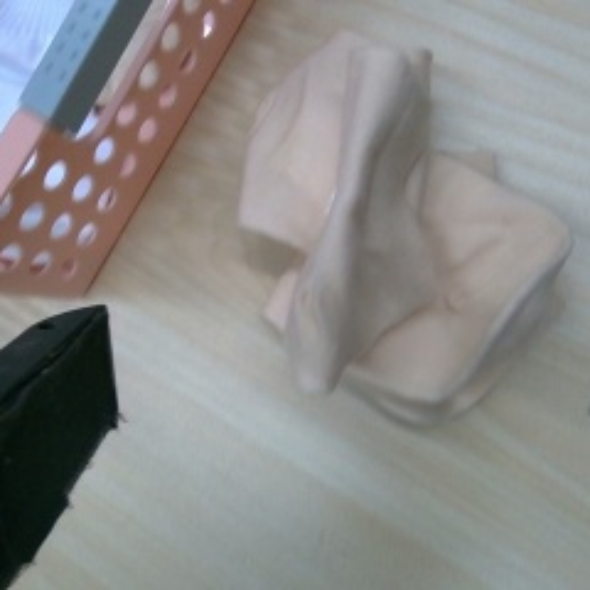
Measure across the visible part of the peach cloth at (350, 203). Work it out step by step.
Actual size ≈ 13.0 cm
Edges: (267, 99), (493, 382)
Size in the image = √((493 - 267)² + (382 - 99)²) = 362 px
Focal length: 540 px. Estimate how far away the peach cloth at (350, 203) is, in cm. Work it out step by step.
Depth = focal length × actual size / size in the image = 540 × 13.0 / 362 = 19.4 cm
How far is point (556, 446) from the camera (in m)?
0.18
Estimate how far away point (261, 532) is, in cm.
19.8
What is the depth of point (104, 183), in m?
0.19
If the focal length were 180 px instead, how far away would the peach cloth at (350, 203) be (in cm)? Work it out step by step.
Depth = focal length × actual size / size in the image = 180 × 13.0 / 362 = 6.5 cm
